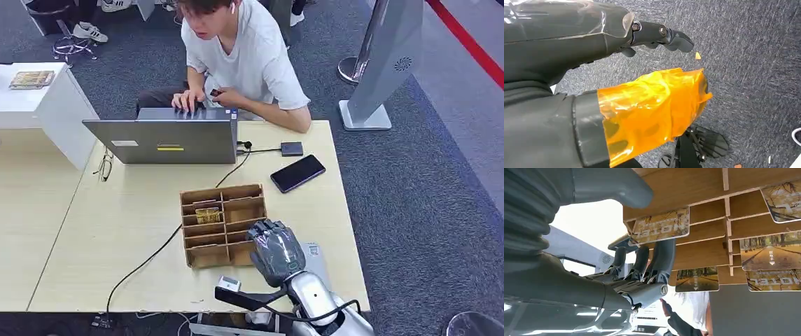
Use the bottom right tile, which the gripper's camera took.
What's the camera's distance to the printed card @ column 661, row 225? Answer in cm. 13.2 cm
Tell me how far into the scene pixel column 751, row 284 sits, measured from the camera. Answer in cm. 16.7 cm
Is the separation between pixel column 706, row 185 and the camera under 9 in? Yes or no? yes
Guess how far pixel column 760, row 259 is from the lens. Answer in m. 0.157 m
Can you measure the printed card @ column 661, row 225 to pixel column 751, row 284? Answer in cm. 12.3 cm
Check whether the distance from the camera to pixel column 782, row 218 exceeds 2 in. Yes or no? yes
